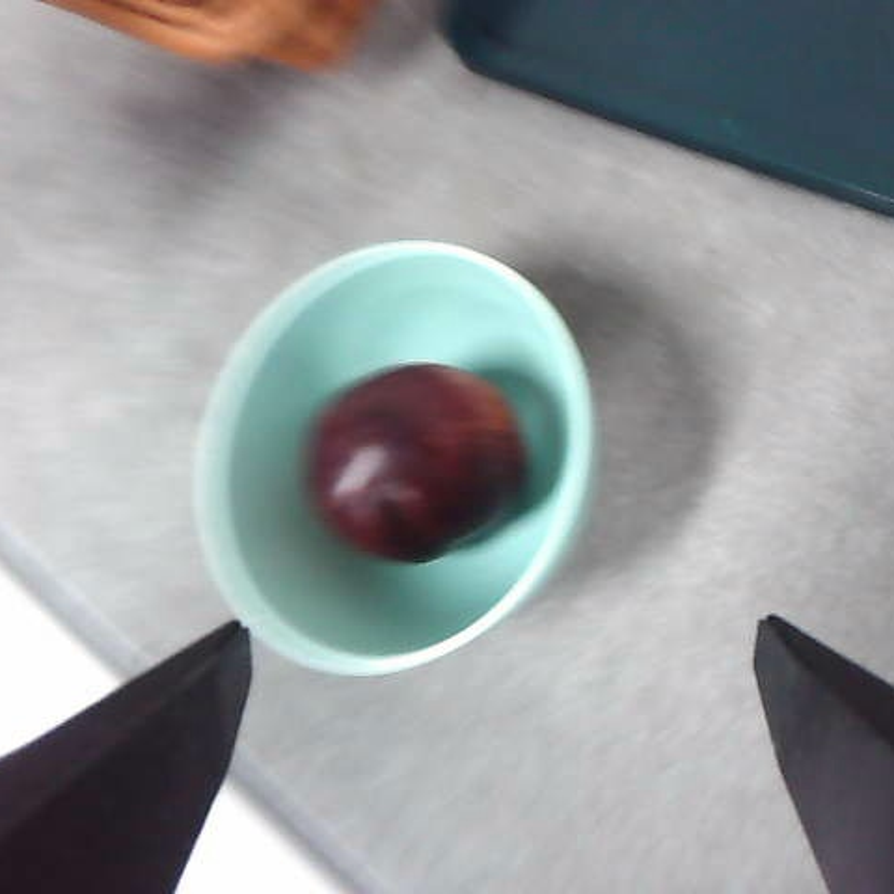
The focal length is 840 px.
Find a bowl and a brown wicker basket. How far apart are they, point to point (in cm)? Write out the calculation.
Bowl: at (341, 609), depth ≈ 25.5 cm
Brown wicker basket: at (295, 32), depth ≈ 30.9 cm
Gap in the image plane ≈ 20.3 cm
Depth gap = 30.9 - 25.5 = 5.4 cm
Distance = √(gap in the image plane² + depth gap²) = √(20.3² + 5.4²) = 21.0 cm
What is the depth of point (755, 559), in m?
0.241
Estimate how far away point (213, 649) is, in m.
0.111
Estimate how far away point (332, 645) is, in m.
0.240
